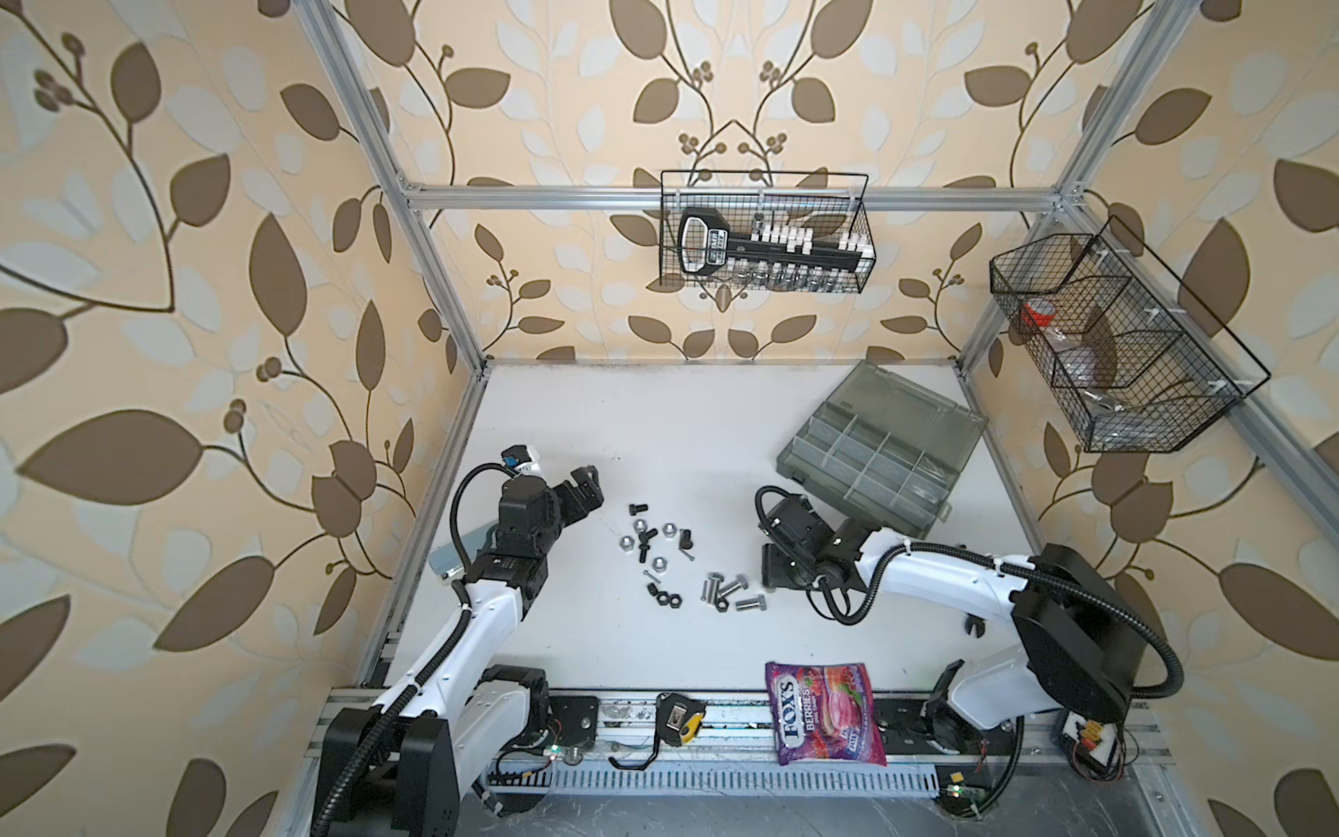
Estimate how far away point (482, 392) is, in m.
1.186
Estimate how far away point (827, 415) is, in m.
1.109
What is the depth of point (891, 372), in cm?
120.0
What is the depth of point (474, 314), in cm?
116.9
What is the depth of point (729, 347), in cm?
123.8
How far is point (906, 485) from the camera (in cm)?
96.8
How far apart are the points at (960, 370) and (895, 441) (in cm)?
33.2
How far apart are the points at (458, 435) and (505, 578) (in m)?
0.649
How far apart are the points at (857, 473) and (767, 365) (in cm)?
37.1
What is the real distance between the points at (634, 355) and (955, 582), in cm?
89.9
